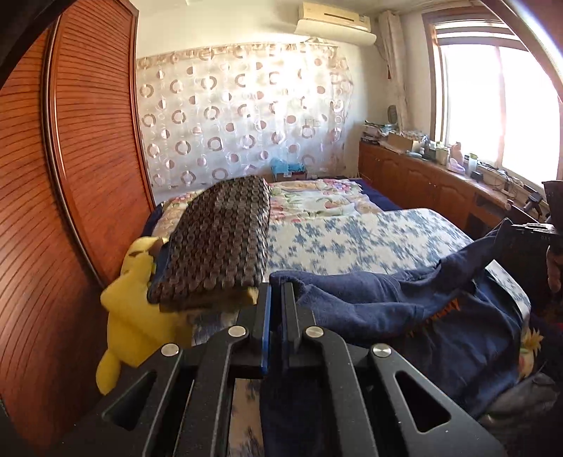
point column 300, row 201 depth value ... 1.28 m.
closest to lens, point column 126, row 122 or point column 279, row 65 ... Point column 126, row 122.
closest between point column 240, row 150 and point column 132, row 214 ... Point column 132, row 214.
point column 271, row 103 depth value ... 1.76 m.
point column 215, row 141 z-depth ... 1.84 m.
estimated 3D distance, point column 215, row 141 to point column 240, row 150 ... 0.25 m.
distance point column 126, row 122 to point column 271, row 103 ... 1.38 m.
